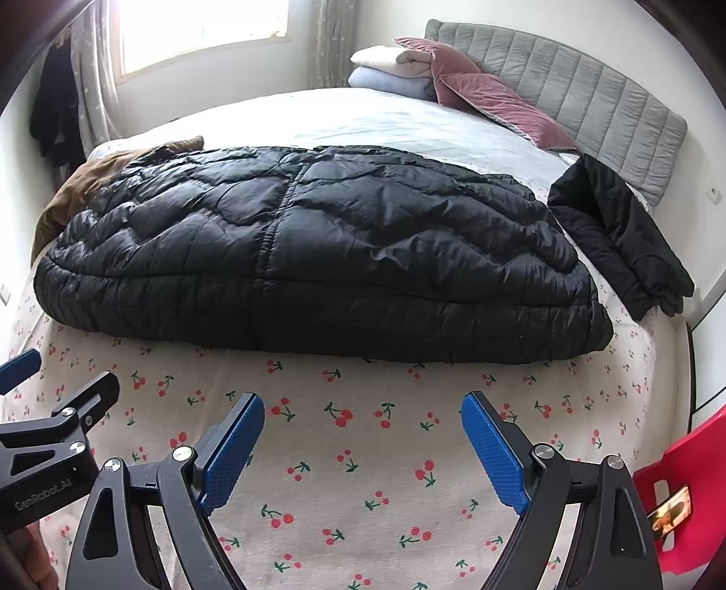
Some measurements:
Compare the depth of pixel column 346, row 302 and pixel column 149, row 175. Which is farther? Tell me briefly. Pixel column 149, row 175 lies farther out.
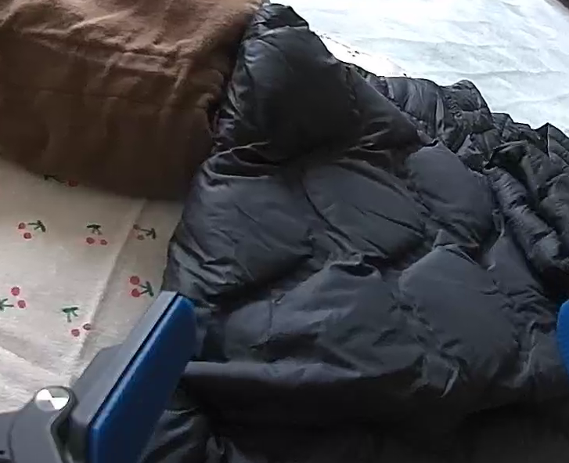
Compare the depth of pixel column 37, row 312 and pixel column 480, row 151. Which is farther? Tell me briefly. Pixel column 480, row 151 lies farther out.
